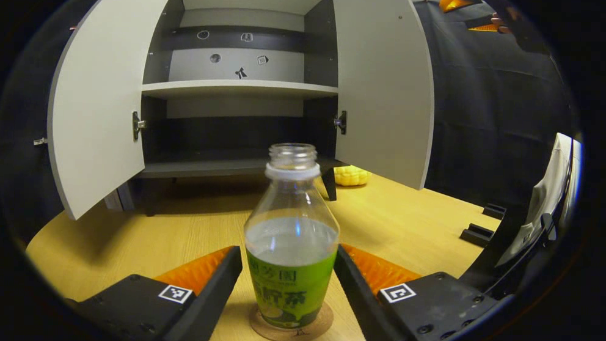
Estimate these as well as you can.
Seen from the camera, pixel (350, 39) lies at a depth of 36 centimetres.
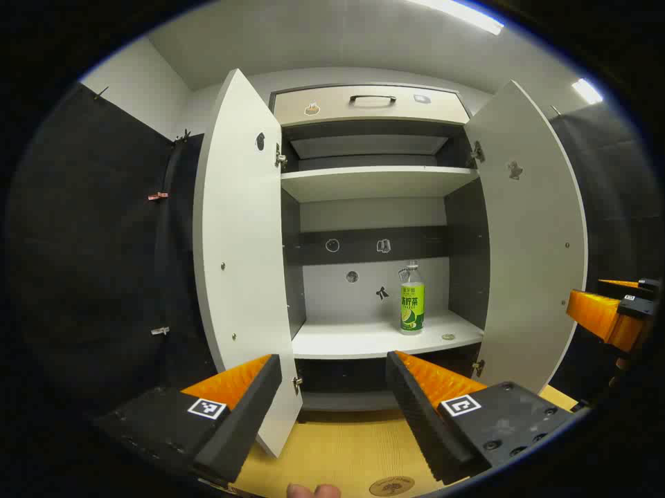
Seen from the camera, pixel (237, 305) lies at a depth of 25 centimetres.
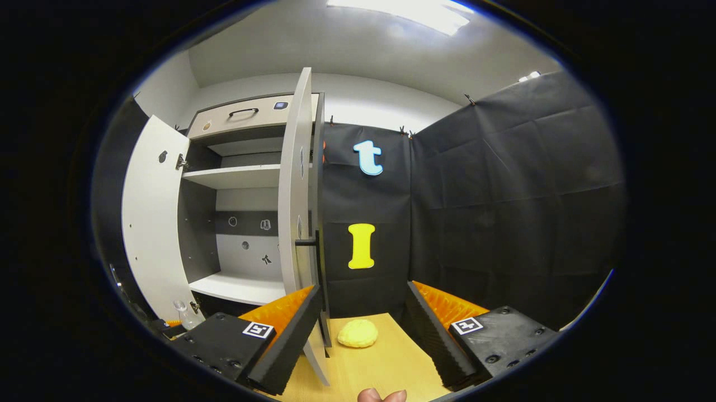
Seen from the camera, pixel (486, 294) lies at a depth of 57 centimetres.
